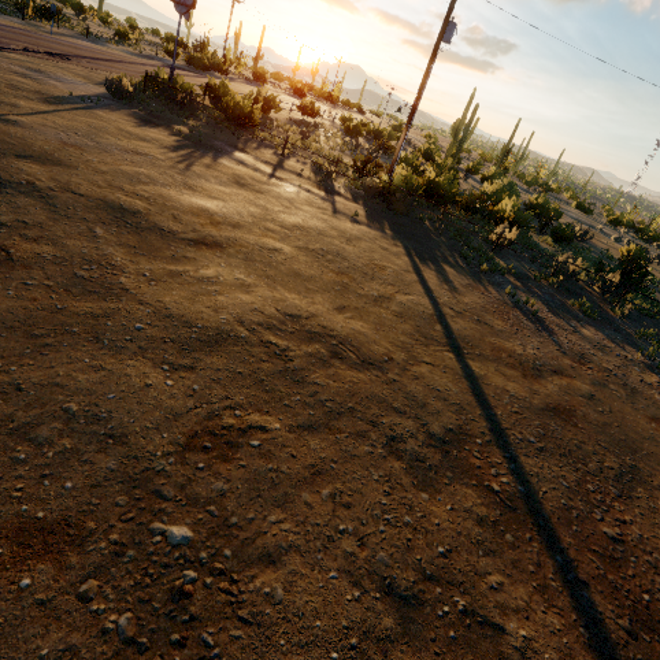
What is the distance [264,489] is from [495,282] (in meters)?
11.1

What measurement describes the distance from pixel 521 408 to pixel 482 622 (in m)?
3.98

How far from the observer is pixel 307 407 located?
5478mm

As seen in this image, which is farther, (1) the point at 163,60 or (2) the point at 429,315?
(1) the point at 163,60

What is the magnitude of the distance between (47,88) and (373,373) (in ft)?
51.1

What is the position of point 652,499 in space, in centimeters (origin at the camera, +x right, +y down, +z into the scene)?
(466, 243, 611)

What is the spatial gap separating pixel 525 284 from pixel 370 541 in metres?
12.6

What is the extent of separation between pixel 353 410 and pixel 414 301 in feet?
14.7

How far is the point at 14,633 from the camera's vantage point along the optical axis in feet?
9.48

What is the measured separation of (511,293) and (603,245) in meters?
26.9

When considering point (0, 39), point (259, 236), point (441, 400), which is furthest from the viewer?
point (0, 39)

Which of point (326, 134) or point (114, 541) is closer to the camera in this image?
point (114, 541)

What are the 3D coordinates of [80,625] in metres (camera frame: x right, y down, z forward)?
(-1.59, 1.88, 3.01)

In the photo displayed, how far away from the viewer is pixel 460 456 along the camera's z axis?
5.59 m

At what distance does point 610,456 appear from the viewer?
6.72 meters

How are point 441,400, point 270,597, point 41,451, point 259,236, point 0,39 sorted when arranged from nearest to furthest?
point 270,597 < point 41,451 < point 441,400 < point 259,236 < point 0,39

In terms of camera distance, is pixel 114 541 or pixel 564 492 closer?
pixel 114 541

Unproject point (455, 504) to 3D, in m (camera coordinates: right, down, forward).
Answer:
(1.41, 1.93, 4.86)

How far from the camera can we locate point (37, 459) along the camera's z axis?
153 inches

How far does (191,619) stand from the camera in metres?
3.22

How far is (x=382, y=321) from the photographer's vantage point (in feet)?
27.1

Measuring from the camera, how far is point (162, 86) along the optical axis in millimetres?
21060

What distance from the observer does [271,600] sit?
136 inches
